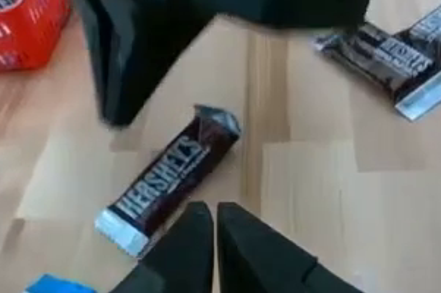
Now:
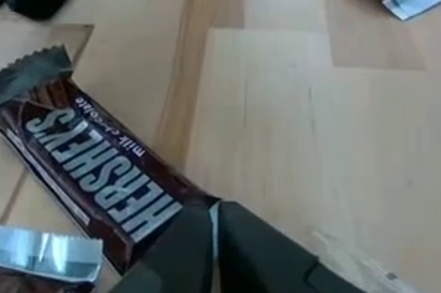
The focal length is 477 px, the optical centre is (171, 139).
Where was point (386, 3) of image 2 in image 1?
[398, 107]
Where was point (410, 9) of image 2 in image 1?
[418, 109]
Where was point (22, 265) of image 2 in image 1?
out of view
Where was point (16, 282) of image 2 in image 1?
out of view
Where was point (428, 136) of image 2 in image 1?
[426, 230]
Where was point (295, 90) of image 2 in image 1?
[329, 196]
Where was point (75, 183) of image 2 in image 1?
hidden
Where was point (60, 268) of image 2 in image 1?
out of view
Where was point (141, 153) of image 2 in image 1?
hidden
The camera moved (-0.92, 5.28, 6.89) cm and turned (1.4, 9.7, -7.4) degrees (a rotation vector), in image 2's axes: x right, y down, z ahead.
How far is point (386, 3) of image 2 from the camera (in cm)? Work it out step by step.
Match in image 1: (398, 107)
Lens distortion: small
Without the rotation = (398, 107) rotated by (-1.4, -9.7, 7.4) degrees = (307, 143)
Disparity in y = 143 − 3 = 140 px
Pixels from centre = 143 − 139 = 4 px
Depth = (focal length × move down − pixels from centre × move ahead) / disparity = (477 × 5.28 − 4 × 6.89) / 140 = (2518.56 − 27.56) / 140 = 2491 / 140 = 17.8 cm
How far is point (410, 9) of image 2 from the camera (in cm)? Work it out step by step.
Match in image 1: (418, 109)
Lens distortion: small
Without the rotation = (418, 109) rotated by (-1.4, -9.7, 7.4) degrees = (324, 147)
Disparity in y = 147 − 9 = 138 px
Pixels from centre = 147 − 139 = 8 px
Depth = (focal length × move down − pixels from centre × move ahead) / disparity = (477 × 5.28 − 8 × 6.89) / 138 = (2518.56 − 55.12) / 138 = 2463.44 / 138 = 17.9 cm
